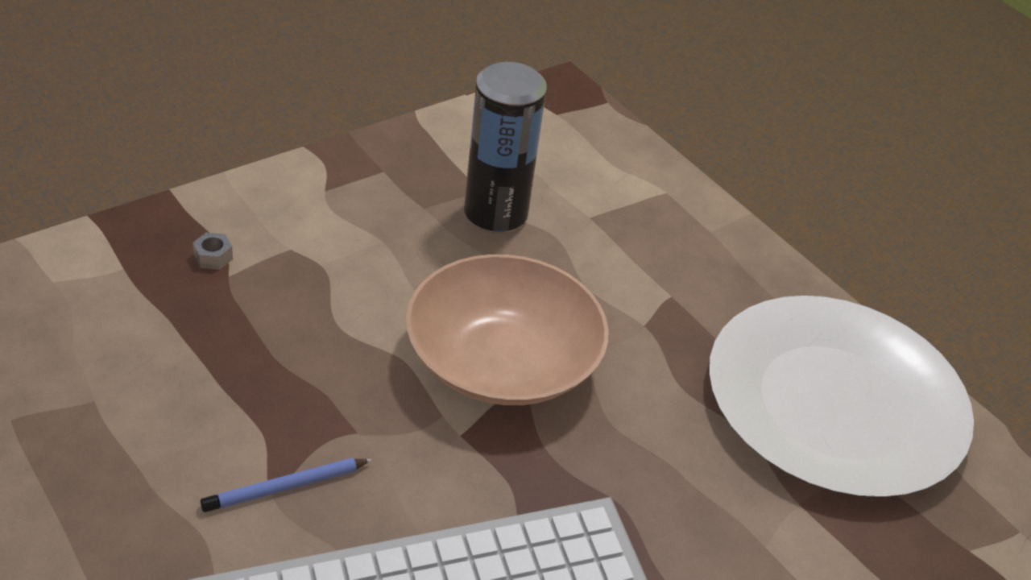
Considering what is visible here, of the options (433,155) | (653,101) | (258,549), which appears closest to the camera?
(258,549)

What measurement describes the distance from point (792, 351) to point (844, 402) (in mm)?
57

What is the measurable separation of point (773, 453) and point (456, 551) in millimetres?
233

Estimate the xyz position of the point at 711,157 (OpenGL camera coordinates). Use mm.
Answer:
(413, 279, -2594)

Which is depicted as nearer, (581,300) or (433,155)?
(581,300)

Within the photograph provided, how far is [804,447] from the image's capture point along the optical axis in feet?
2.820

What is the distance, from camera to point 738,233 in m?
1.029

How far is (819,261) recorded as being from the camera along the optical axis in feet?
7.828

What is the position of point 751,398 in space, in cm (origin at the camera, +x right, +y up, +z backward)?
(16.9, -7.8, -88.3)

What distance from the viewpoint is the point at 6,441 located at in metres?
0.799

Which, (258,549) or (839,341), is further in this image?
(839,341)

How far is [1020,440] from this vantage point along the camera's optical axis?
89.3 cm

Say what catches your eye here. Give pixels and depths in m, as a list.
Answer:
- can [503, 146]: 0.932 m
- plate [841, 395]: 0.900 m

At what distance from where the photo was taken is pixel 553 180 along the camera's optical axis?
1.055 meters

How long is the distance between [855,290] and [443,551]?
1.734 metres

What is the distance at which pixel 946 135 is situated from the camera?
274.4 centimetres

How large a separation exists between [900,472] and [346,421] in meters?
0.381

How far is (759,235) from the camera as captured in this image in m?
1.030
